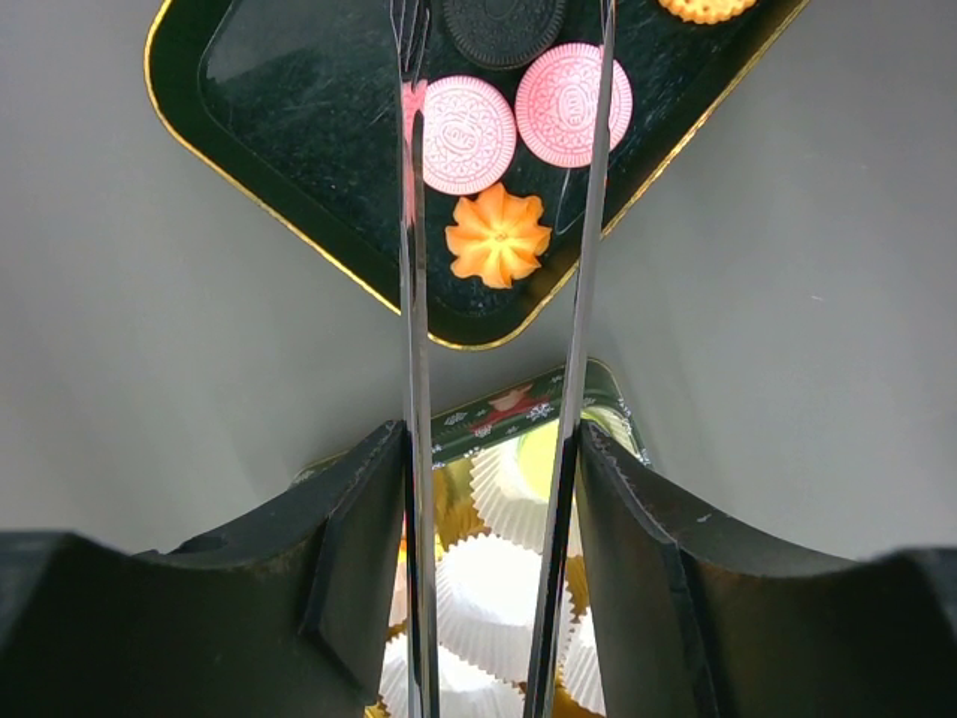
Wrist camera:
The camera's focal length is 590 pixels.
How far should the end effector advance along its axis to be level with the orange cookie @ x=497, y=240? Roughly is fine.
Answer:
4 inches
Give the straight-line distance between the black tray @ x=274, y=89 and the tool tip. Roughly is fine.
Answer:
7 inches
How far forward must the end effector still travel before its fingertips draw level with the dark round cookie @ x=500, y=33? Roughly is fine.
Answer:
6 inches
